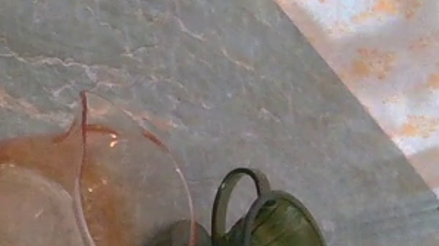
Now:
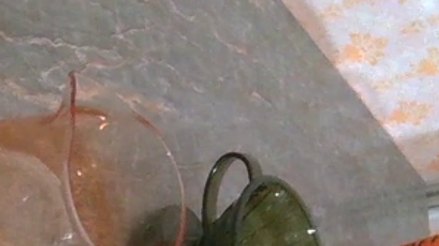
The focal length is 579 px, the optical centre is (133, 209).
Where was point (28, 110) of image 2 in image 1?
[40, 128]
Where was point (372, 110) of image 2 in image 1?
[380, 124]
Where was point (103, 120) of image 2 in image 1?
[113, 138]
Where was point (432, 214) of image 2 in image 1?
out of view
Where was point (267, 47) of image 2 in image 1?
[275, 63]
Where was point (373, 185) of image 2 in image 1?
[383, 198]
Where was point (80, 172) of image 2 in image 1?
[90, 188]
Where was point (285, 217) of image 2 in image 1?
[294, 231]
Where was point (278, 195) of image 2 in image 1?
[286, 210]
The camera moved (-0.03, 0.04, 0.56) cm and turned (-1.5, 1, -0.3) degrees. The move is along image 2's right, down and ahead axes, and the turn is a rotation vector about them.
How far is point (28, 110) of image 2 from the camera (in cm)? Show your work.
Same point in image 1: (40, 128)
Lens distortion: small
Corrected for the turn = (40, 128) rotated by (1.5, -1, 0.3) degrees = (30, 112)
Shift in x = 30 − 28 = 2 px, too small to triangulate
Estimated depth ≈ 32.7 cm
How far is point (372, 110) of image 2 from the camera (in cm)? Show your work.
Same point in image 1: (380, 124)
Lens distortion: small
Corrected for the turn = (380, 124) rotated by (1.5, -1, 0.3) degrees = (370, 110)
Shift in x = 370 − 372 = -2 px, too small to triangulate
Estimated depth ≈ 76.8 cm
